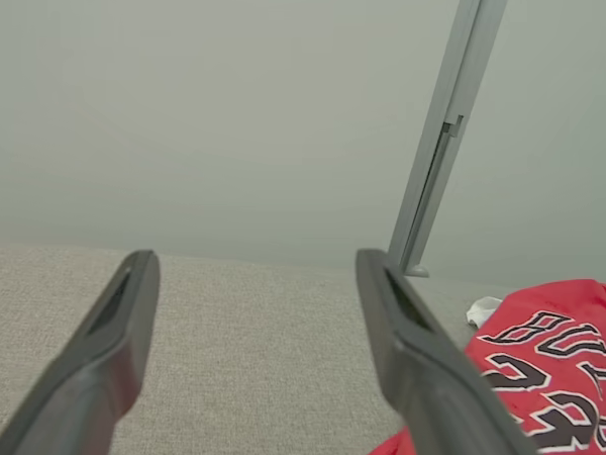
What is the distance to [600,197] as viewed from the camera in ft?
2.825

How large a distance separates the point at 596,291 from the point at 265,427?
1.043 feet

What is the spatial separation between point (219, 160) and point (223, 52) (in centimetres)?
15.2

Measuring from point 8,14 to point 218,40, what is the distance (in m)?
0.271

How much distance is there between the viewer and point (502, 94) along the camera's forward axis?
76.7cm

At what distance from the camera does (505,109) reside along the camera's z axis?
2.549 ft

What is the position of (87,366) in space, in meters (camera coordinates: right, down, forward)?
(-0.032, 0.021, 0.072)

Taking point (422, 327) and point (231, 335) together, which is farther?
point (231, 335)

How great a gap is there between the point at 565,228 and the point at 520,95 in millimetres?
257

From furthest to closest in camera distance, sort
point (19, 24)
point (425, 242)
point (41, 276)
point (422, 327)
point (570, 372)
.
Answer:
point (425, 242) > point (19, 24) > point (41, 276) > point (570, 372) > point (422, 327)

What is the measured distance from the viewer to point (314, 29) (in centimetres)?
67.8

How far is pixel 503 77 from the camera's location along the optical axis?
756 mm

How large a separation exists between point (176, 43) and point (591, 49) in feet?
1.991

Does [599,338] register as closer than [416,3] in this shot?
Yes

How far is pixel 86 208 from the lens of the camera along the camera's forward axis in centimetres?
72.5

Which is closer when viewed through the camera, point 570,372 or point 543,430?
point 543,430

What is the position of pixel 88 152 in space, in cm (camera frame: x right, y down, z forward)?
(-30.8, -10.8, 69.2)

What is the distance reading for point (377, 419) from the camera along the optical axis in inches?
12.08

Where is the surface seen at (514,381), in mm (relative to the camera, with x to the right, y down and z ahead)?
(132, 96, 316)

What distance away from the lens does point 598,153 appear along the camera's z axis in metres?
0.827

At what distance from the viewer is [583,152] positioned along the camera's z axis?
0.822 m

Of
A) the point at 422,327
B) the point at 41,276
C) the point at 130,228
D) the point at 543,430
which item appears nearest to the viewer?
the point at 422,327

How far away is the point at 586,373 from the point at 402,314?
0.294 m
